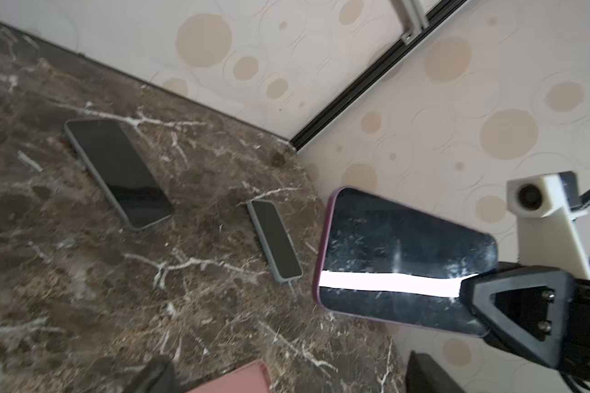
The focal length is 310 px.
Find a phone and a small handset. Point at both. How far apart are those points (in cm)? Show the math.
Phone: at (402, 252), depth ≈ 19.6 cm
Small handset: at (275, 241), depth ≈ 54.0 cm
Gap across the image ≈ 10.6 cm
Depth gap = 54.0 - 19.6 = 34.4 cm
Total distance = sqrt(gap across the image^2 + depth gap^2) = sqrt(10.6^2 + 34.4^2) = 36.0 cm
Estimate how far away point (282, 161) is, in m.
0.77
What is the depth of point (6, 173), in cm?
28.8
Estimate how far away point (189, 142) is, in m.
0.52
